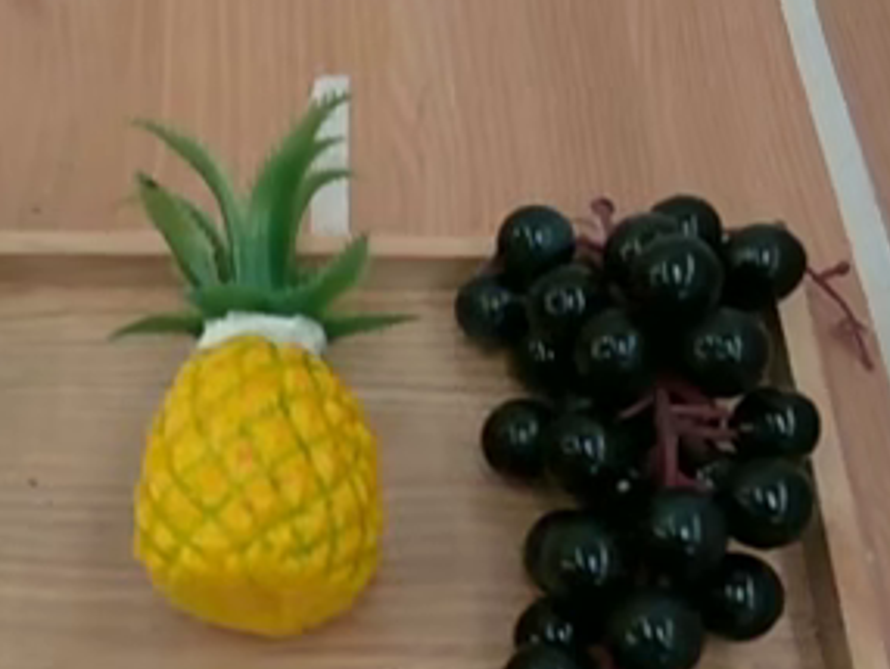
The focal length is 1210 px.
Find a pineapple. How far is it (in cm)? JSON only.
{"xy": [259, 493], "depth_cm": 25.5}
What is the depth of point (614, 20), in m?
0.42
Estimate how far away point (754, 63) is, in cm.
40.5
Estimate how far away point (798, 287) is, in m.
0.33
